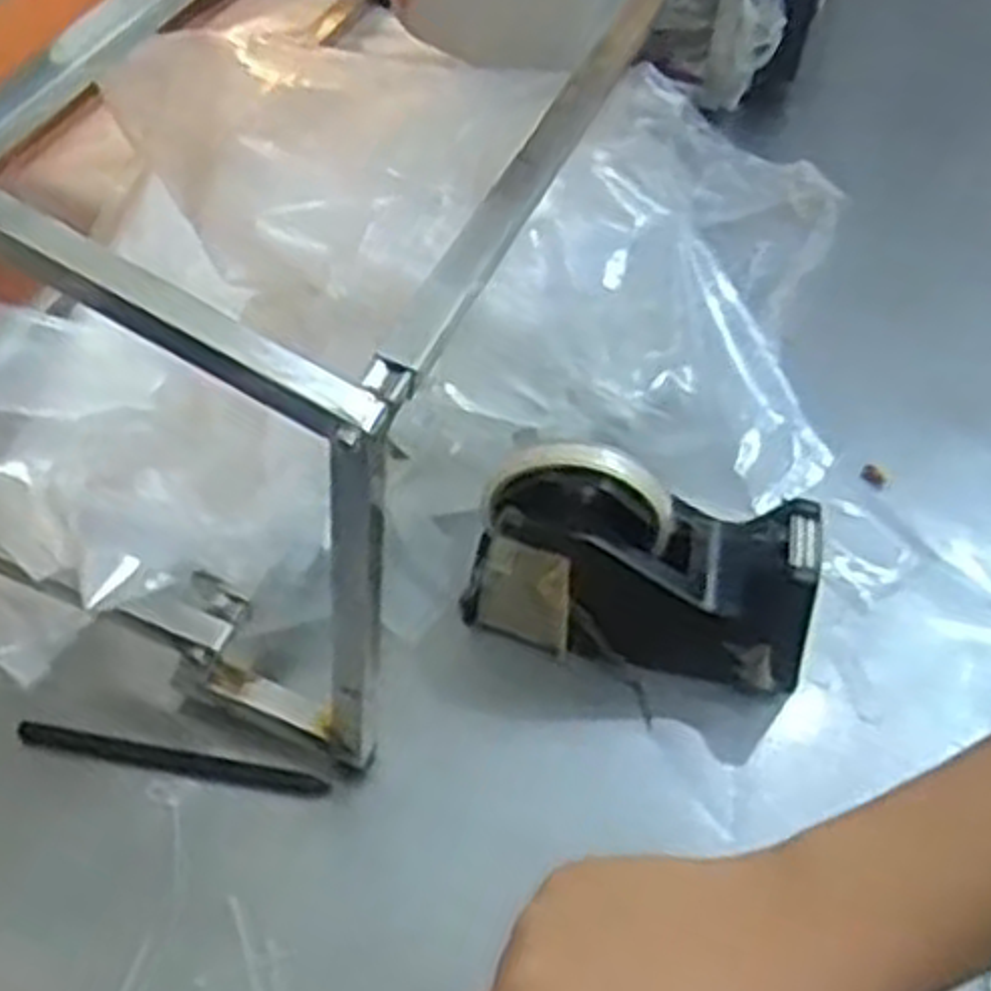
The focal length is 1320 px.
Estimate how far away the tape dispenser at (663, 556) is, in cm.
62.2
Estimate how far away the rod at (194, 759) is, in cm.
58.4
